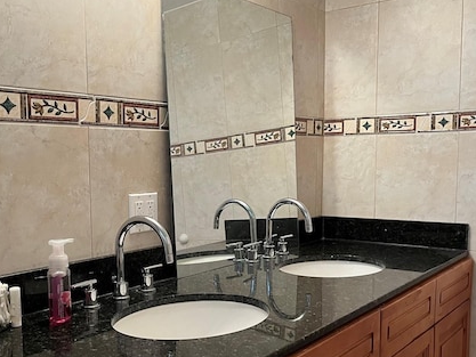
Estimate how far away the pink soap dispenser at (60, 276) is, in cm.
128.2
